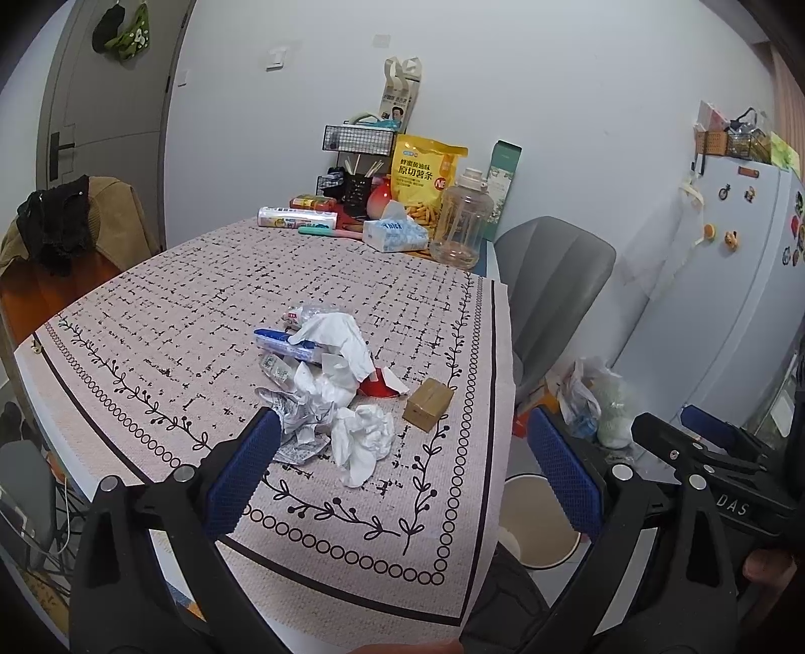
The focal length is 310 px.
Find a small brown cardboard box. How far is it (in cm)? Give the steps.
Position in the image: (426, 403)
Edge pixels: (413, 425), (442, 382)
Size in the image = √((442 − 413)² + (425 − 382)²) = 52 px
Actual size ≈ 5.3 cm
Distance = focal length × actual size ÷ size in the image = 310 × 5.3 ÷ 52 = 31.6 cm
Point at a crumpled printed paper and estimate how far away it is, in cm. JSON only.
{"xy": [297, 423], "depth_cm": 21.0}
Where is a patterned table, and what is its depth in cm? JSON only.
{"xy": [151, 303], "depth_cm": 35.4}
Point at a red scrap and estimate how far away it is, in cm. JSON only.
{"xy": [378, 385], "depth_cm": 31.3}
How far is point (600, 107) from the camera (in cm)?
74.1
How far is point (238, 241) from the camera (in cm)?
59.9
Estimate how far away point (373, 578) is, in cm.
16.0
